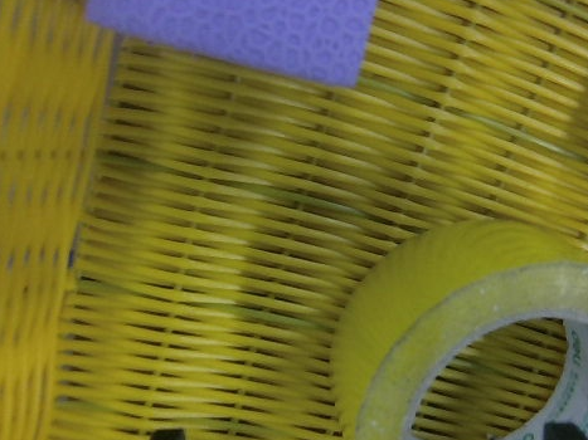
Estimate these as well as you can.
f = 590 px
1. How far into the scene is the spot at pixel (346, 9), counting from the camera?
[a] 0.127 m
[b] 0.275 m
a
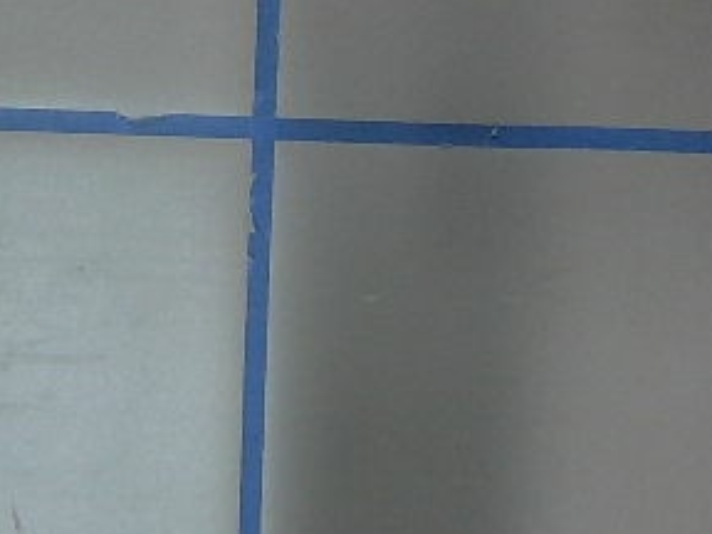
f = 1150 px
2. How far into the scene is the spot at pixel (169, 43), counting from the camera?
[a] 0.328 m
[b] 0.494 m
b
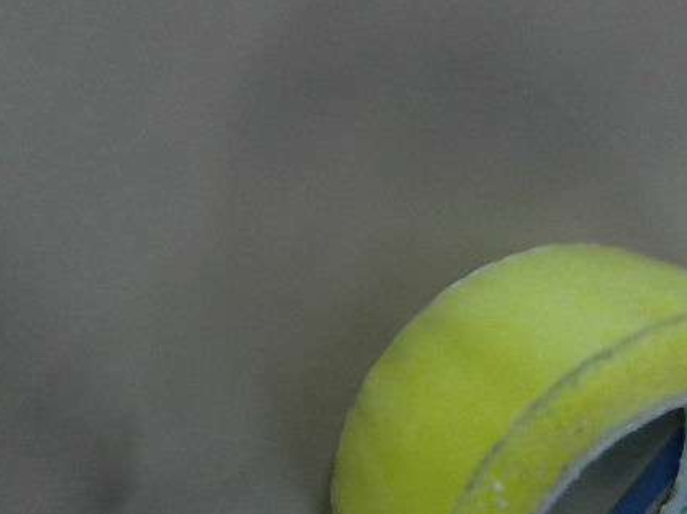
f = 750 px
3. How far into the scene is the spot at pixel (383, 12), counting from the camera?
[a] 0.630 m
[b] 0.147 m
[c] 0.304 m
b
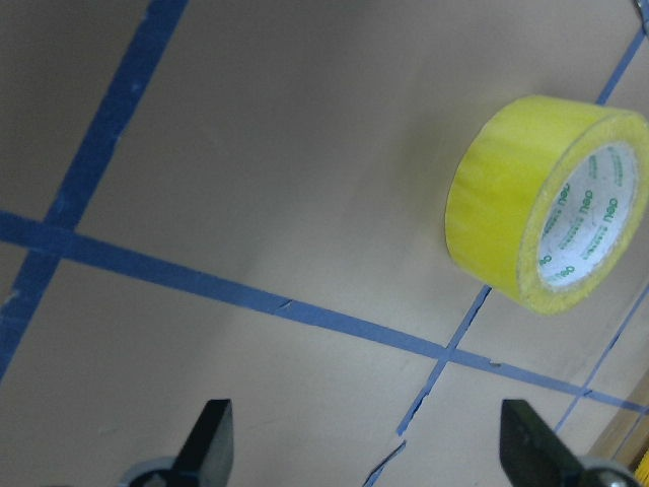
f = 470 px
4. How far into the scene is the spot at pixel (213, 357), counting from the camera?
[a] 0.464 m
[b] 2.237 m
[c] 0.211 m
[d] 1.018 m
c
